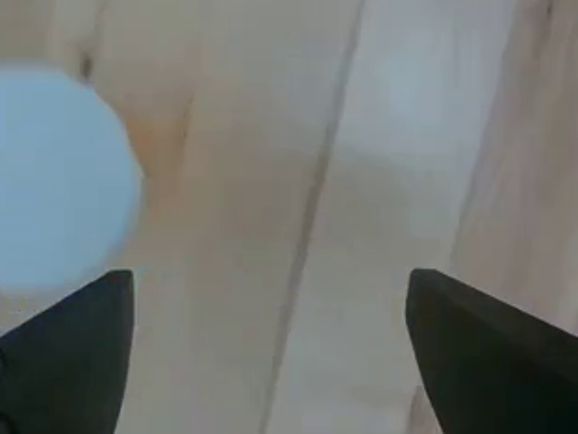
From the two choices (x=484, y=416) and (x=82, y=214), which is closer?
(x=484, y=416)

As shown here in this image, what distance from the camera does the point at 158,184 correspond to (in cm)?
18.0

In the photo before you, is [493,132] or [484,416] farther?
[493,132]

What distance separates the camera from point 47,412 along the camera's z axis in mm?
65

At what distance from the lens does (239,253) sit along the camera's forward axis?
186mm

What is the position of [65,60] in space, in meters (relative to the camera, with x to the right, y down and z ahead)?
(-0.067, -0.047, 0.171)

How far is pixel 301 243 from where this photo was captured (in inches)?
7.36

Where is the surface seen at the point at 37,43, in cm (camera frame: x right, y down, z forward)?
(-7.5, -5.2, 17.0)

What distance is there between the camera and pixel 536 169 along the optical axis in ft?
0.626

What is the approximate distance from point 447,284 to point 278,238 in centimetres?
8.9

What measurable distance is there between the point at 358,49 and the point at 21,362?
0.141m

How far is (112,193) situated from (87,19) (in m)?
0.081

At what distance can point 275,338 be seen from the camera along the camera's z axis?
191mm

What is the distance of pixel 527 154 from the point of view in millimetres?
190

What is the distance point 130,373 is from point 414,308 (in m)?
0.112

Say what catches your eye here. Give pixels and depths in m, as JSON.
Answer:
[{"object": "white cap", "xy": [23, 177], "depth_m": 0.112}]

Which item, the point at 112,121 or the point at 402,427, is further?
the point at 402,427

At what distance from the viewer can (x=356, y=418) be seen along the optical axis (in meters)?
0.197
